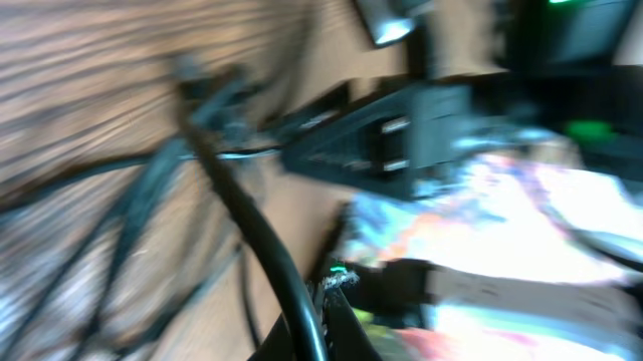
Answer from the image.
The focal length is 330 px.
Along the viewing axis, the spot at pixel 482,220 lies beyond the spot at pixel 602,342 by 682 mm.
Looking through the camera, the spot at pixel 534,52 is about 203 mm away.
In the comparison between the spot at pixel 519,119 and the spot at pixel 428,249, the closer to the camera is the spot at pixel 519,119.
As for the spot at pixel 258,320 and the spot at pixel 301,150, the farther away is the spot at pixel 258,320.
